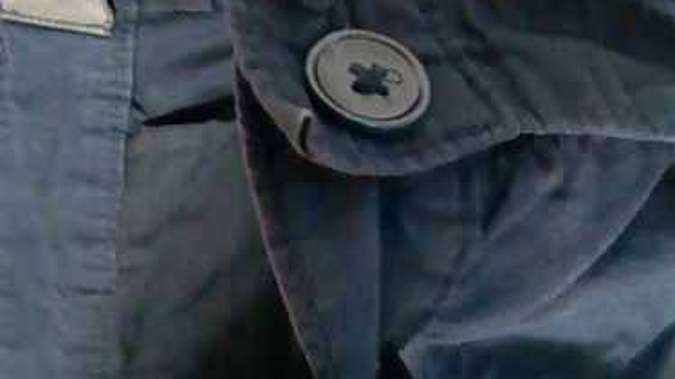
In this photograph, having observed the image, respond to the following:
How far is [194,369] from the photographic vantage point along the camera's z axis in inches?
7.41

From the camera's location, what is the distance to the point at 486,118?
157 millimetres

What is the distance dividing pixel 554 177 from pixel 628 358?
0.249ft

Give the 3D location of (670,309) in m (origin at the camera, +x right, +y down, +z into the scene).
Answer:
(0.111, 0.040, 0.193)

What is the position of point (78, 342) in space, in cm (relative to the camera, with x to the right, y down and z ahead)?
(-8.2, 4.8, 18.9)

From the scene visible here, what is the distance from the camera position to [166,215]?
0.173m

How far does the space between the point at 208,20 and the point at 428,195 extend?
3.04 inches

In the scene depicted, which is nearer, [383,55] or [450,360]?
[383,55]

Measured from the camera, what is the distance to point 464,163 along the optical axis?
16.8cm

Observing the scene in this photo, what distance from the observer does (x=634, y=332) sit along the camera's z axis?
19.6 cm

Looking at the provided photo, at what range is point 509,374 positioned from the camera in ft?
0.635

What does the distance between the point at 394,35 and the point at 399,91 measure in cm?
1.9

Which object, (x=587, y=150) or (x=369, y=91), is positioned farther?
(x=587, y=150)

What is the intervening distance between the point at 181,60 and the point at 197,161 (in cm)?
2.9

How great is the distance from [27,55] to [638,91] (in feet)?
0.562

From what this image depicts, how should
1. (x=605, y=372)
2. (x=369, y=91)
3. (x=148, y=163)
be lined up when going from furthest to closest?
(x=605, y=372) > (x=148, y=163) > (x=369, y=91)

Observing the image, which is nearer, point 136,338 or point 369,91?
point 369,91

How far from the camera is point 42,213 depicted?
17.5cm

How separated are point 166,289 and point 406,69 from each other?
9.8 cm

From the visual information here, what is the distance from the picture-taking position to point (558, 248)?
0.174 metres

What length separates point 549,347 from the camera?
19.4 cm

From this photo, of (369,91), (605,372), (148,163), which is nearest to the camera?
(369,91)

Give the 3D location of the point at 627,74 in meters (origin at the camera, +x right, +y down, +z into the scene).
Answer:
(0.084, -0.033, 0.166)
